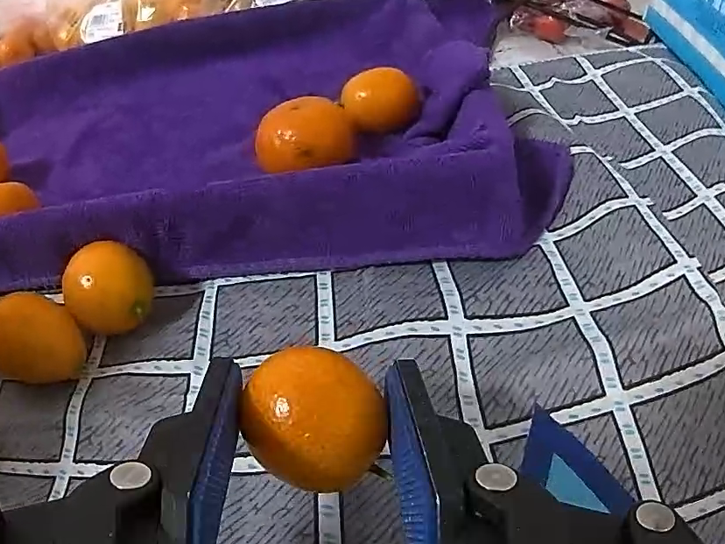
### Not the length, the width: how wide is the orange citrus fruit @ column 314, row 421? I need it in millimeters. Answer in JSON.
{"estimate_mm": 31}

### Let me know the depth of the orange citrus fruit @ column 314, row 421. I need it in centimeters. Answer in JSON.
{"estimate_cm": 9.8}

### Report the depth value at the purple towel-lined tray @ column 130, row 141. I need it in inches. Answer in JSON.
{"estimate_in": 11.3}

